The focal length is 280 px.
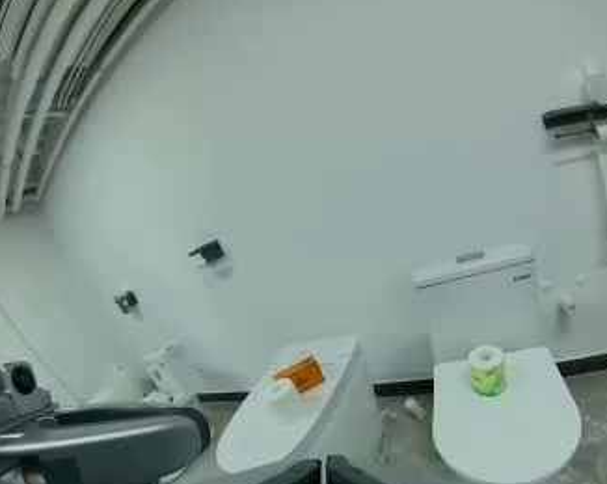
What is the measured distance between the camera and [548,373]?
1.779 ft

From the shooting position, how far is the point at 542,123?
2.707 feet

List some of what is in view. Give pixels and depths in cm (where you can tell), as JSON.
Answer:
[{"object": "dark holder", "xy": [581, 121]}, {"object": "green wrapper", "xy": [486, 378], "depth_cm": 56.2}]

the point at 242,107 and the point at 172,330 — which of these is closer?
the point at 242,107

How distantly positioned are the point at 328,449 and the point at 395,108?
124.1 cm

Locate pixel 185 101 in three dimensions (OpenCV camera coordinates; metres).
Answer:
(-0.628, -0.777, 1.473)

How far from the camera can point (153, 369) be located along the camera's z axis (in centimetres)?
151.6

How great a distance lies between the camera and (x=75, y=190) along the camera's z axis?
85.37 inches

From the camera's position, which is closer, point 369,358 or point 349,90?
point 349,90

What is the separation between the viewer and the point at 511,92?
33.72 inches

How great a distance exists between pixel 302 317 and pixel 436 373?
2.712ft

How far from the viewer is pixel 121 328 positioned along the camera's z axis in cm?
235.8

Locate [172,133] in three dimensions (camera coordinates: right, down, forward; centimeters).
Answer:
(-73.4, -63.9, 155.8)

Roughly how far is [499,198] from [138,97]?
78.36 inches

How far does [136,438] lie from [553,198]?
1280 mm

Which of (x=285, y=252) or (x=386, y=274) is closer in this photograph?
(x=386, y=274)

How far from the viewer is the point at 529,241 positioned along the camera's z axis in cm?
91.6

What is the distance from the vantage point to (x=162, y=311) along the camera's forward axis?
6.489 ft
